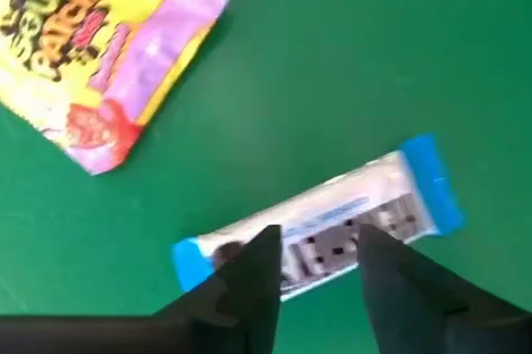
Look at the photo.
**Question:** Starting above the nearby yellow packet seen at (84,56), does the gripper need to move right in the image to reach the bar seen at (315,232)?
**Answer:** yes

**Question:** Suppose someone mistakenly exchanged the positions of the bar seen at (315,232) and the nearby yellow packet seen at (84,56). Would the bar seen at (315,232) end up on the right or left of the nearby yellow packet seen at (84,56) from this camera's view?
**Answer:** left

